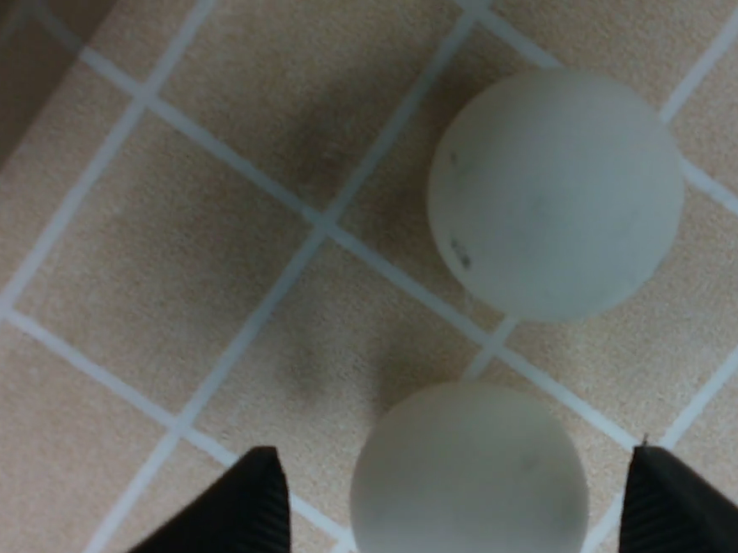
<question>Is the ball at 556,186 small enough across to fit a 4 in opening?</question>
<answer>Yep.</answer>
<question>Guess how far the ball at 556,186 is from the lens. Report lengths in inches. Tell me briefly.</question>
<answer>The depth is 4.2 in.</answer>
